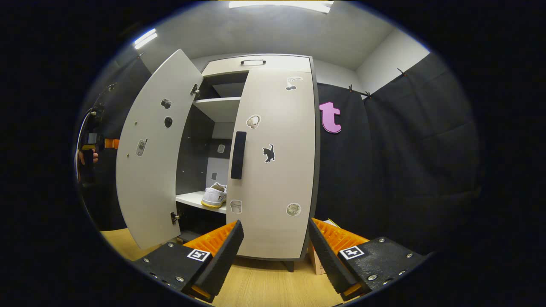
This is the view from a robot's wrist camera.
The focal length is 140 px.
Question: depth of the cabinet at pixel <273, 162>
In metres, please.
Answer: around 0.402 metres

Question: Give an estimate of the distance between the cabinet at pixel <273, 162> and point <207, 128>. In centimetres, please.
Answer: around 49.6 centimetres

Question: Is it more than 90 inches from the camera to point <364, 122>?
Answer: no

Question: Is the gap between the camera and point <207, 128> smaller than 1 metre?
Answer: yes

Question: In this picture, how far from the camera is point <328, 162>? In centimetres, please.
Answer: around 88.0 centimetres

